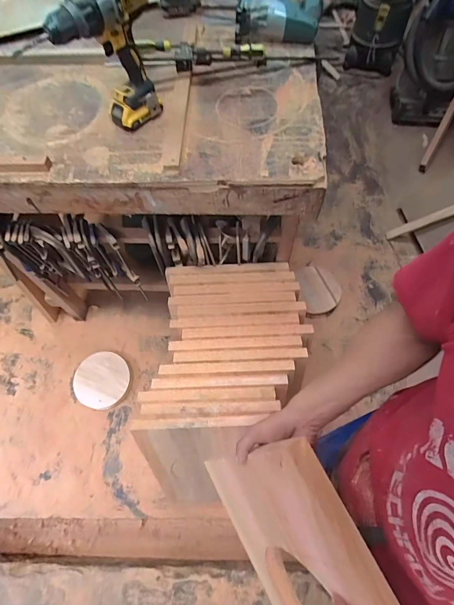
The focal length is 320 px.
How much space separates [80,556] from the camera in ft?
3.986

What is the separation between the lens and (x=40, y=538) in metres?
1.263

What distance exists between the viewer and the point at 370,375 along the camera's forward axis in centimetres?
43.9

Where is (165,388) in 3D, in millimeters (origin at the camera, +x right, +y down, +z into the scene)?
(-168, 238, 866)

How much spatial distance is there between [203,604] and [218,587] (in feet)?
0.224

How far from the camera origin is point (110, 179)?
0.729 m

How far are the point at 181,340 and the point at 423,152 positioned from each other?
189.2cm

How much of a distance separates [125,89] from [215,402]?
0.790m

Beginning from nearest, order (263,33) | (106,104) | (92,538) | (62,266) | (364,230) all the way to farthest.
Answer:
(106,104)
(263,33)
(62,266)
(92,538)
(364,230)

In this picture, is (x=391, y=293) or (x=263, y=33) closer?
(x=263, y=33)

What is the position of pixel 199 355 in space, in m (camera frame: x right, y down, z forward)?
(-0.077, 0.154, 0.899)

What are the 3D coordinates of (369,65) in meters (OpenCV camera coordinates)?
(0.967, -1.597, 2.340)

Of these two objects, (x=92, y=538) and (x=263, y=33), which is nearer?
(x=263, y=33)

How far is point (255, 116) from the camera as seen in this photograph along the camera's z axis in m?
0.798

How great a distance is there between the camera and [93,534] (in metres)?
1.252

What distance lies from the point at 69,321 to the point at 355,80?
2.446 meters

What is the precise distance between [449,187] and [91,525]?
2175 mm

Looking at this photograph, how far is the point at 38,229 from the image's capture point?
3.037ft

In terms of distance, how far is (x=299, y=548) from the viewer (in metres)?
0.437

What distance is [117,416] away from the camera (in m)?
1.311

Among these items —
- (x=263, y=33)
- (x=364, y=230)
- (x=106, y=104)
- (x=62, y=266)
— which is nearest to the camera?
(x=106, y=104)

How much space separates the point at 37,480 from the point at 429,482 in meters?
1.426

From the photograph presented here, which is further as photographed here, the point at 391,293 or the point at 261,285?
the point at 391,293
